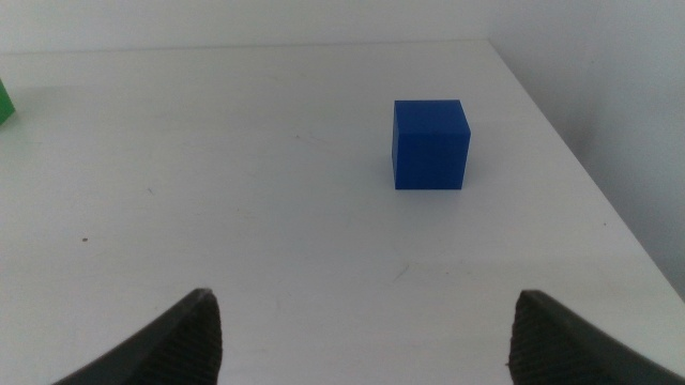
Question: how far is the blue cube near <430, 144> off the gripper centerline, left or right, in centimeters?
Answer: Should be 5.5 centimeters right.

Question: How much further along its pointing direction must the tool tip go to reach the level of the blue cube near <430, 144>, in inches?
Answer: Roughly 9.3 inches ahead of the tips.

